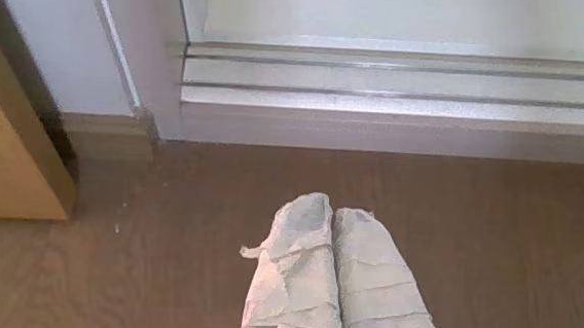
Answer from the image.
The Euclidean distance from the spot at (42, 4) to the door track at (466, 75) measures 19 inches.
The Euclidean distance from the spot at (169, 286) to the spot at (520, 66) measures 20 inches.
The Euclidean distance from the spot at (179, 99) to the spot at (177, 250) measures 7 inches.
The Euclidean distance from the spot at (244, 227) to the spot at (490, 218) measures 12 inches.
